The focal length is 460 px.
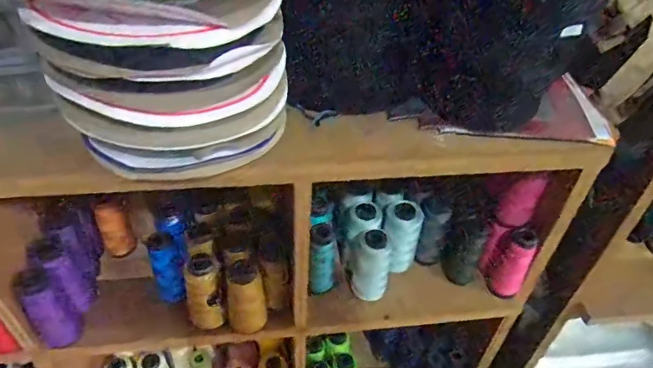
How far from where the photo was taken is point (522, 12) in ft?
1.60

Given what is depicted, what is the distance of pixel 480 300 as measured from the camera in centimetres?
68.3

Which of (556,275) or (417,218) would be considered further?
(556,275)

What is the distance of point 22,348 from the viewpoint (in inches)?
22.12

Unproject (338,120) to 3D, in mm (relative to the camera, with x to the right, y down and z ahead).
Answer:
(13, -69, 505)

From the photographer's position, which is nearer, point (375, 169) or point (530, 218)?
point (375, 169)

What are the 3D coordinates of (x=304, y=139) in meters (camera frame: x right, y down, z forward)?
(-0.023, -0.048, 0.498)

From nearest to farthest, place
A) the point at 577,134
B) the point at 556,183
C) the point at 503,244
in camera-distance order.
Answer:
1. the point at 577,134
2. the point at 556,183
3. the point at 503,244

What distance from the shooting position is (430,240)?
0.68 metres

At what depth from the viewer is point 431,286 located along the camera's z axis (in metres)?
0.69

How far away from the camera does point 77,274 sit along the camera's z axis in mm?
601

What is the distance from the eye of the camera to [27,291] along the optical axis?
55.4cm

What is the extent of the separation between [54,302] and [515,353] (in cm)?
73.1

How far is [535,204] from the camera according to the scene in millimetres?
586

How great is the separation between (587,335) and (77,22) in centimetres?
112.7

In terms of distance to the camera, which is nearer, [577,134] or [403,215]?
[577,134]

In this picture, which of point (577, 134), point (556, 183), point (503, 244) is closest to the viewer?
point (577, 134)

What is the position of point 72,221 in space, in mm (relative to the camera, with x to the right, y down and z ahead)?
(-327, 49, 597)

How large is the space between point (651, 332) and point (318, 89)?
0.91 meters

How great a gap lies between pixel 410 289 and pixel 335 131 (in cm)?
30.8

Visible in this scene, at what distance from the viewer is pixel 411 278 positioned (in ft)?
2.28

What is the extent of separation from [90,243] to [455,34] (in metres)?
0.53

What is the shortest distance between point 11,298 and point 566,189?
26.16 inches
